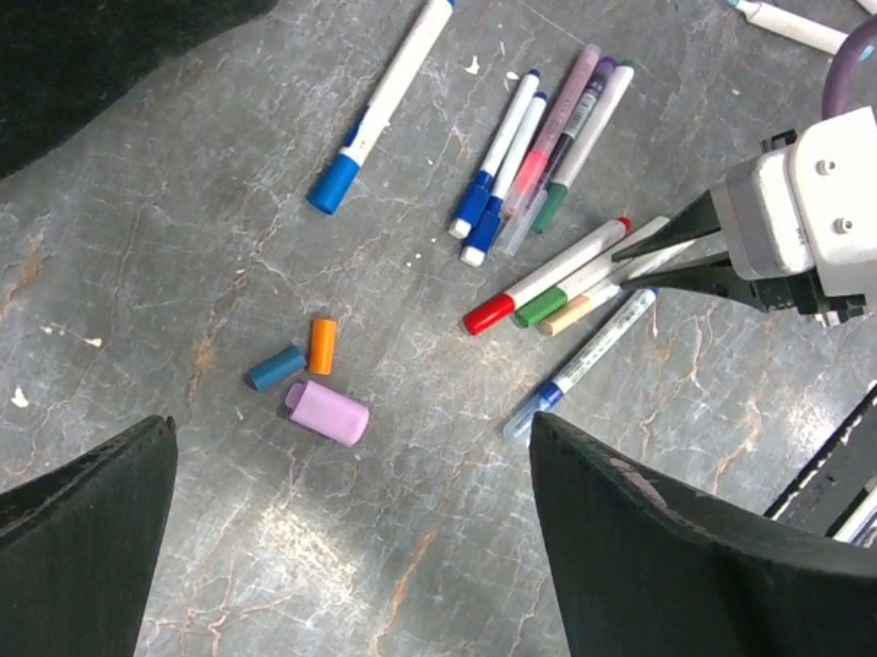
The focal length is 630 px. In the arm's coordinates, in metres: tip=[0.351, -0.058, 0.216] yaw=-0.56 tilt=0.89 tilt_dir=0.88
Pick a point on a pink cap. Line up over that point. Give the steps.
Pink cap: at (333, 416)
Going straight down, the gripper lands at: (293, 383)
Offset right in the image ≈ 0.021 m
Offset up in the image ≈ -0.017 m
Image right, in the arm's axes = (cos(yaw), sin(yaw)) = (cos(-0.56), sin(-0.56)) = (0.847, -0.531)
Image up, in the arm's axes = (-sin(yaw), cos(yaw)) = (0.531, 0.847)
Move = offset right × image right + offset up × image up = 0.021 × (0.847, -0.531) + (-0.017) × (0.531, 0.847) = (0.009, -0.026) m
Goal = tip + move = (0.351, -0.058) + (0.009, -0.026) = (0.360, -0.084) m
Length of the move = √(0.009² + (-0.026)²) = 0.028 m
Lined up to begin with (within 0.02 m)? 0.028 ≥ 0.02, so no
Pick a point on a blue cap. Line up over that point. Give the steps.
Blue cap: at (333, 184)
Going straight down, the gripper lands at: (293, 383)
Offset right in the image ≈ 0.022 m
Offset up in the image ≈ 0.108 m
Image right, in the arm's axes = (cos(yaw), sin(yaw)) = (cos(-0.56), sin(-0.56)) = (0.847, -0.531)
Image up, in the arm's axes = (-sin(yaw), cos(yaw)) = (0.531, 0.847)
Move = offset right × image right + offset up × image up = 0.022 × (0.847, -0.531) + 0.108 × (0.531, 0.847) = (0.076, 0.080) m
Goal = tip + move = (0.351, -0.058) + (0.076, 0.080) = (0.427, 0.022) m
Length of the move = √(0.076² + 0.080²) = 0.110 m
Lined up to begin with (within 0.02 m)? 0.110 ≥ 0.02, so no
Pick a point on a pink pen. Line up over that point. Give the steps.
Pink pen: at (581, 73)
Going straight down, the gripper lands at: (293, 383)
Offset right in the image ≈ 0.173 m
Offset up in the image ≈ 0.184 m
Image right, in the arm's axes = (cos(yaw), sin(yaw)) = (cos(-0.56), sin(-0.56)) = (0.847, -0.531)
Image up, in the arm's axes = (-sin(yaw), cos(yaw)) = (0.531, 0.847)
Move = offset right × image right + offset up × image up = 0.173 × (0.847, -0.531) + 0.184 × (0.531, 0.847) = (0.244, 0.064) m
Goal = tip + move = (0.351, -0.058) + (0.244, 0.064) = (0.595, 0.006) m
Length of the move = √(0.244² + 0.064²) = 0.252 m
Lined up to begin with (within 0.02 m)? 0.252 ≥ 0.02, so no
